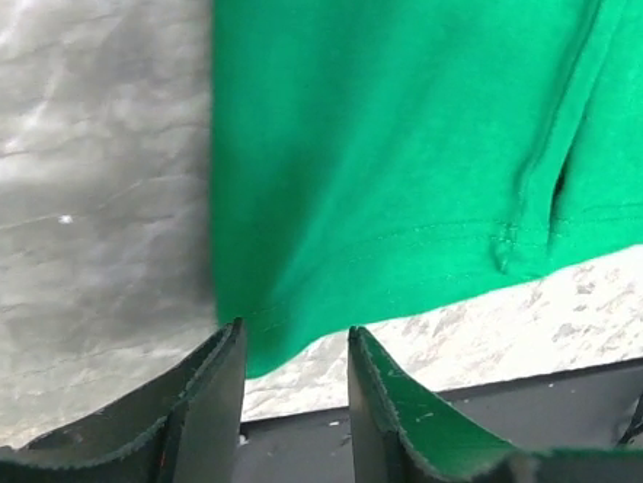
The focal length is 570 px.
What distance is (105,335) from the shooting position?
158mm

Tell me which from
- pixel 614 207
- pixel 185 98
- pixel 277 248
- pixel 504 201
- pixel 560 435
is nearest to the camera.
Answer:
pixel 185 98

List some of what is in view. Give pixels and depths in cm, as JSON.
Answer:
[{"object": "green shirt", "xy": [438, 90], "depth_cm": 16.7}]

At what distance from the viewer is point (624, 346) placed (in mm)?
329

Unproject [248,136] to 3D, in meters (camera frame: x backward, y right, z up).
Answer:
(-0.145, -0.019, 0.026)

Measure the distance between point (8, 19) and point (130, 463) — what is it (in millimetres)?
92

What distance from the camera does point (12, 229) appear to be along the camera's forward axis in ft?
0.430

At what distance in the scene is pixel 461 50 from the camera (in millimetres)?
164

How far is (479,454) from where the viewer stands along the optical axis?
0.068 m

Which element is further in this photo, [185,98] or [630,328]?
[630,328]

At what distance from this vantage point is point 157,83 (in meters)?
0.130

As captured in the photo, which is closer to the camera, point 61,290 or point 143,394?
point 143,394

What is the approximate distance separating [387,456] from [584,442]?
364mm

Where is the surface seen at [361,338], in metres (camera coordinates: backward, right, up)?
(-0.130, 0.009, -0.022)

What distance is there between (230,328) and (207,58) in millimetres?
63

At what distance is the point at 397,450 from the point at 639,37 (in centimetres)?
18.4

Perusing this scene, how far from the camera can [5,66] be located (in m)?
0.114

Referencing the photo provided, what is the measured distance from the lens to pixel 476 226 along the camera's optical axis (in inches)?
7.98
